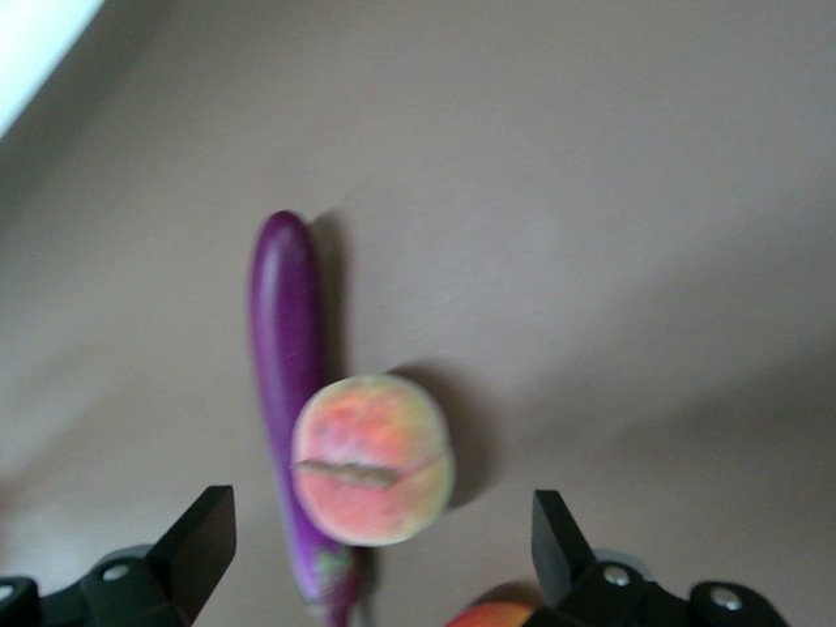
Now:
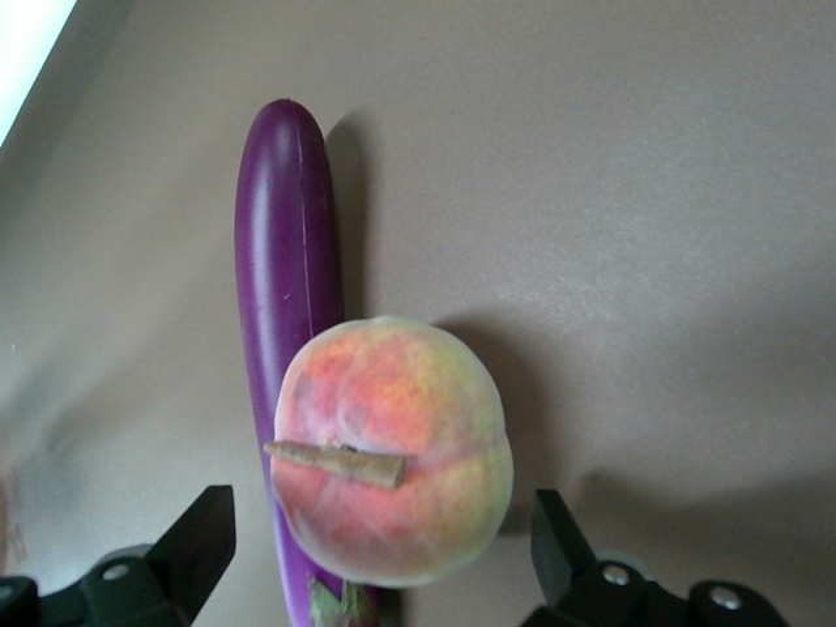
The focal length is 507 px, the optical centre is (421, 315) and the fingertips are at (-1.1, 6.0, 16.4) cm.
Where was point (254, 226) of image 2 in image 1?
[262, 305]
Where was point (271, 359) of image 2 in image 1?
[279, 398]
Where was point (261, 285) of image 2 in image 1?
[270, 347]
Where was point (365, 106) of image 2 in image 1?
[340, 207]
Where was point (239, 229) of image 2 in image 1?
[250, 306]
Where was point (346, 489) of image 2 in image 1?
[354, 490]
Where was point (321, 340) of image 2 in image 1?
[329, 394]
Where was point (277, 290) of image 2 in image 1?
[283, 351]
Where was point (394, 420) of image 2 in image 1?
[385, 448]
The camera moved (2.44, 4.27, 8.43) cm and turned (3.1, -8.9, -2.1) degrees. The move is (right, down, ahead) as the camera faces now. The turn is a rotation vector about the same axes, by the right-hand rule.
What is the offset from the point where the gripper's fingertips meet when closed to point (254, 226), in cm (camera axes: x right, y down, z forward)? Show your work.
In image 1: (262, 305)
Lens distortion: small
Without the rotation = (262, 305) rotated by (-3.1, 8.9, 2.1) degrees = (345, 328)
Disparity in y = 328 - 226 = 102 px
Pixels from centre = 328 - 315 = 13 px
Depth = (focal length * move down - pixels from centre * move ahead) / disparity = (507 * 4.27 - 13 * 8.43) / 102 = (2164.89 - 109.59) / 102 = 2055.3 / 102 = 20.2 cm
Right of the camera = (x - centre x) * depth / focal length = (254 - 421) * 20.2 / 507 = -6.7 cm
Down from the camera = (y - centre y) * depth / focal length = (226 - 315) * 20.2 / 507 = -3.5 cm
Offset = (right, down, depth) - fingertips = (-6.7, -3.5, 20.2) - (-1.1, 6.0, 16.4) = (-5.6, -9.5, 3.8) cm
Would closing now pinch that exact spot? no
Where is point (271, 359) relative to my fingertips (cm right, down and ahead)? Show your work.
In image 1: (279, 398)
Lens distortion: small
Without the rotation = (279, 398) rotated by (-3.1, 8.9, 2.1) degrees = (357, 420)
Disparity in x = 357 - 271 = 86 px
Pixels from centre = 357 - 421 = -64 px
Depth = (focal length * move right - pixels from centre * move ahead) / disparity = (507 * 2.44 - (-64) * 8.43) / 86 = (1237.08 - (-539.52)) / 86 = 1776.6 / 86 = 20.7 cm
Right of the camera = (x - centre x) * depth / focal length = (271 - 421) * 20.7 / 507 = -6.1 cm
Down from the camera = (y - centre y) * depth / focal length = (359 - 315) * 20.7 / 507 = 1.8 cm
Offset = (right, down, depth) - fingertips = (-6.1, 1.8, 20.7) - (-1.1, 6.0, 16.4) = (-5.0, -4.2, 4.3) cm
Would closing now pinch that exact spot? no
